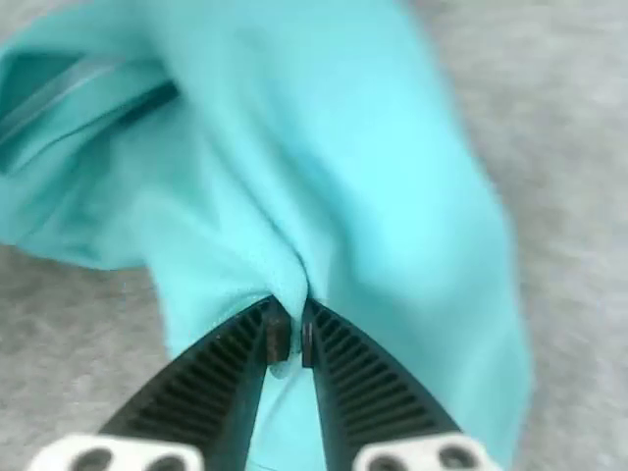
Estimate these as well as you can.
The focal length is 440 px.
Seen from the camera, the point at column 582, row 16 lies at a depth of 17.6 cm.
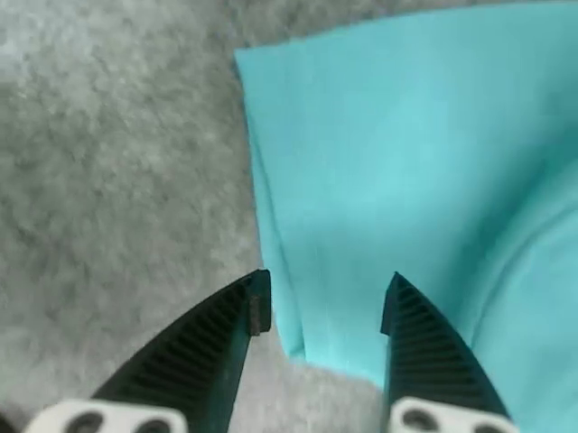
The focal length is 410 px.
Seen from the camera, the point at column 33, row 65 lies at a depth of 11.2 cm.
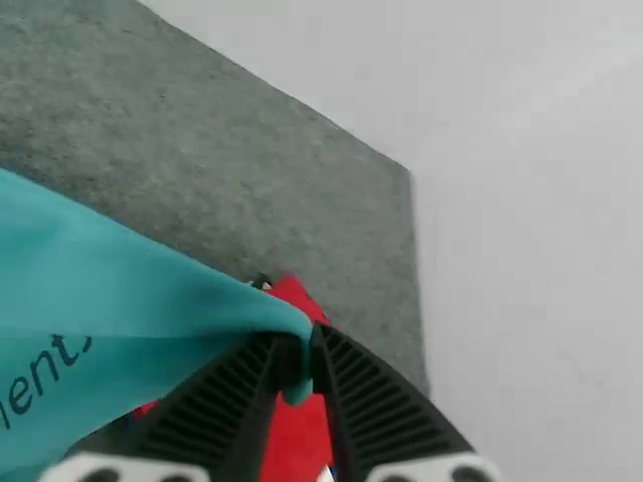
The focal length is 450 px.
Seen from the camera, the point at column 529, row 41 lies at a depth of 50.5 cm.
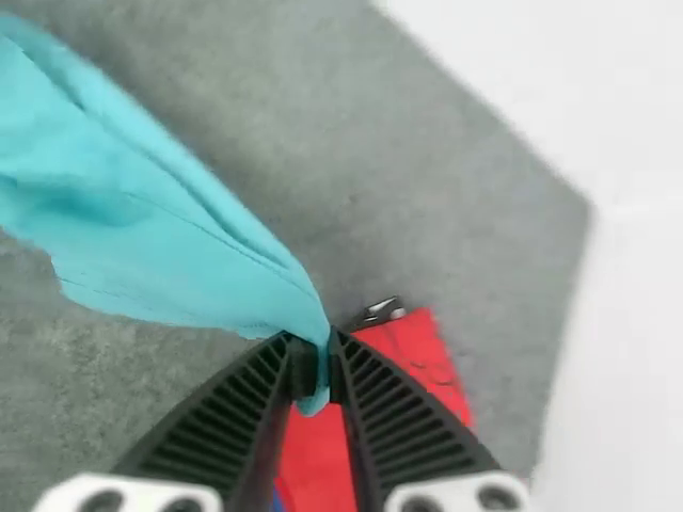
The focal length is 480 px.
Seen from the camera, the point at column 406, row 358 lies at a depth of 37.8 cm.
